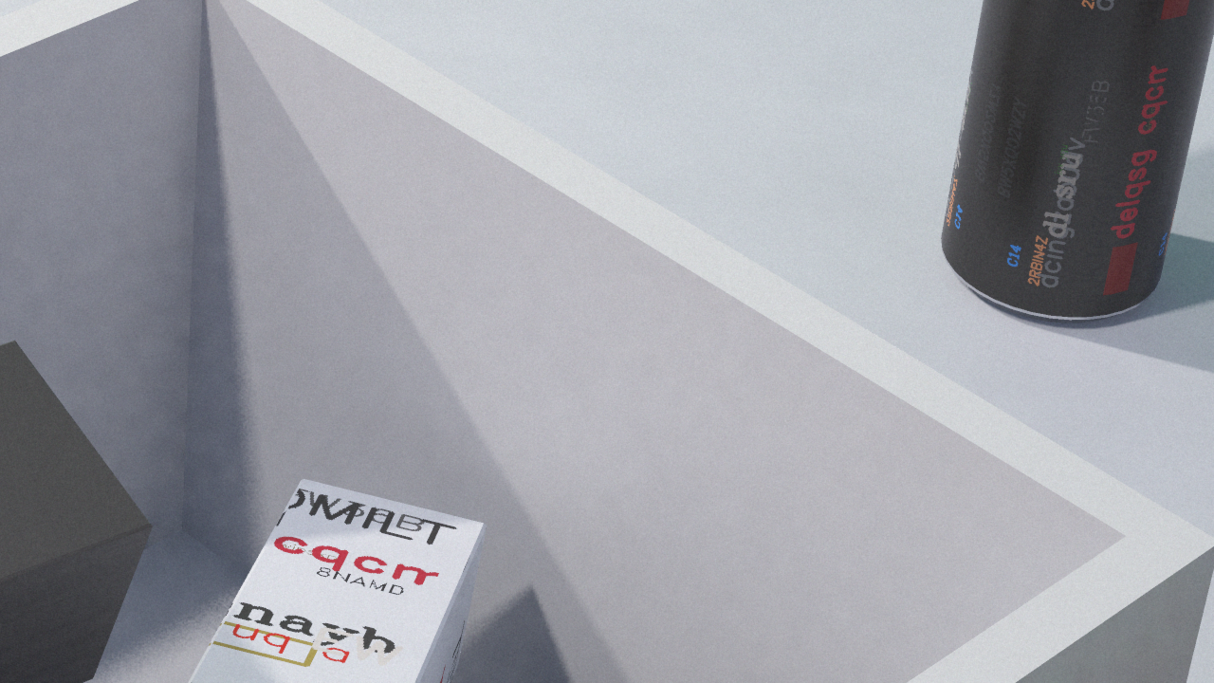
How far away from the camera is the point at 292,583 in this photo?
32.37 inches

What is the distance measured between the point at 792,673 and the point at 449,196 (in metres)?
0.132

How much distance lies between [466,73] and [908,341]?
18.3cm

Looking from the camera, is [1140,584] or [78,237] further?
[78,237]

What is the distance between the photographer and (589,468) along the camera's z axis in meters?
0.855

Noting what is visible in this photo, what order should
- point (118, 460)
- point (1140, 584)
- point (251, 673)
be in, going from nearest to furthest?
1. point (1140, 584)
2. point (251, 673)
3. point (118, 460)

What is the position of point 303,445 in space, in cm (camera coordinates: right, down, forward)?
(-7.5, 2.6, 93.1)

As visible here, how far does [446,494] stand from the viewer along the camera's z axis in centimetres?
89.7

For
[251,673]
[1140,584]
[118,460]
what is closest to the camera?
[1140,584]

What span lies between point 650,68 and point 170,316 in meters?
0.299

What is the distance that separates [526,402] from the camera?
2.830ft

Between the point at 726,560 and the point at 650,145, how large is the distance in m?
0.346

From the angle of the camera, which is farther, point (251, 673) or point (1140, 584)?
point (251, 673)

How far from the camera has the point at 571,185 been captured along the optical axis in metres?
0.829

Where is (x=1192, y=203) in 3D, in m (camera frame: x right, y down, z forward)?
(0.181, -0.043, 1.165)

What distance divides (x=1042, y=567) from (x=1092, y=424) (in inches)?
12.03

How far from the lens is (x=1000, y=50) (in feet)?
3.499

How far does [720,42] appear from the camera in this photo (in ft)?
3.992

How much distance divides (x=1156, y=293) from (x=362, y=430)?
309 millimetres

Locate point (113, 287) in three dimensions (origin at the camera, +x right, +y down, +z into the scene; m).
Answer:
(-0.120, -0.013, 0.917)

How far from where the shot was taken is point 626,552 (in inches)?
33.76

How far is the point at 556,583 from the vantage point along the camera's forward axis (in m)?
0.880

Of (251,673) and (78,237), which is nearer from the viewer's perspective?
(251,673)
